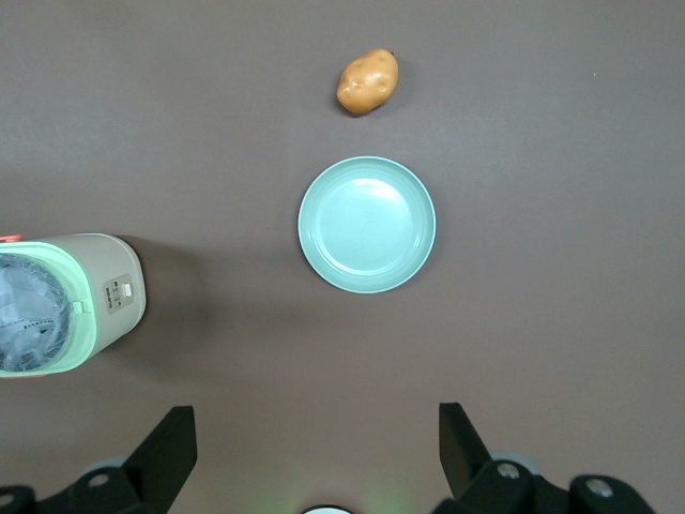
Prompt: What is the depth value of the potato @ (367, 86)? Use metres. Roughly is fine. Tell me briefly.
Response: The potato @ (367, 86) is at a depth of 0.54 m.

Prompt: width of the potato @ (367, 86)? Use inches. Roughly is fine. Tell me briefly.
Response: The span of the potato @ (367, 86) from edge to edge is 3 in.

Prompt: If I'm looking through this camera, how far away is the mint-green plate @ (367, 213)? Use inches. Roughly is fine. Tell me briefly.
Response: The range from the camera to the mint-green plate @ (367, 213) is 24 in.

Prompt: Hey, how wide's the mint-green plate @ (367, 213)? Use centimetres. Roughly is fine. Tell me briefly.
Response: Side to side, the width of the mint-green plate @ (367, 213) is about 20 cm.

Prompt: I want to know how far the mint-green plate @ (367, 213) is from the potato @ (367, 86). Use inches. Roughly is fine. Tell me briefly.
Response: Between the mint-green plate @ (367, 213) and the potato @ (367, 86), the distance is 7 in.

